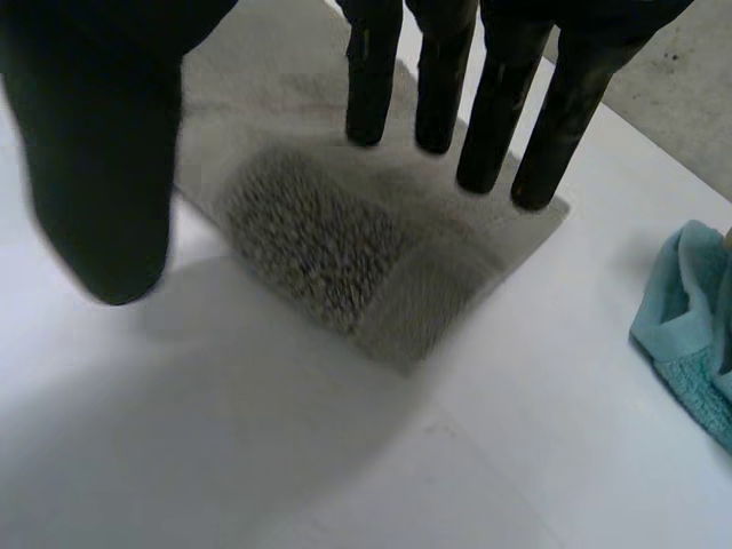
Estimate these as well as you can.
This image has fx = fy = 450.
Of the point at (674, 437) and the point at (227, 279), the one in front from the camera's view is the point at (227, 279).
Seen from the camera, of the point at (176, 508) and the light-blue towel at (686, 333) the further one is the light-blue towel at (686, 333).
The point at (381, 374) has a depth from the camera of 143 mm.
